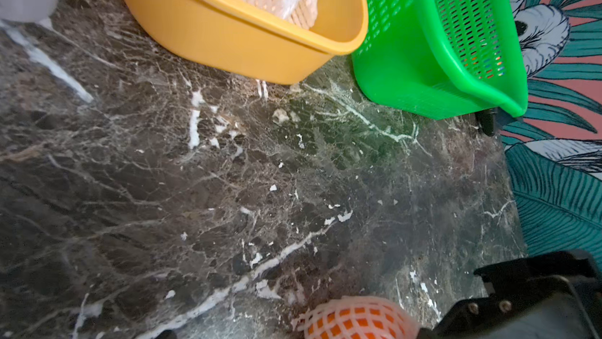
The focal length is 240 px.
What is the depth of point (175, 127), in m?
0.152
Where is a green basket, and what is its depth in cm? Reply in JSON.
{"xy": [437, 59], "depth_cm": 18.0}
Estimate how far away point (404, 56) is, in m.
0.209
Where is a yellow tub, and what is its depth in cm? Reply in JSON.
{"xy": [217, 31], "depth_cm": 12.9}
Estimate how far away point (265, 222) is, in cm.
17.7
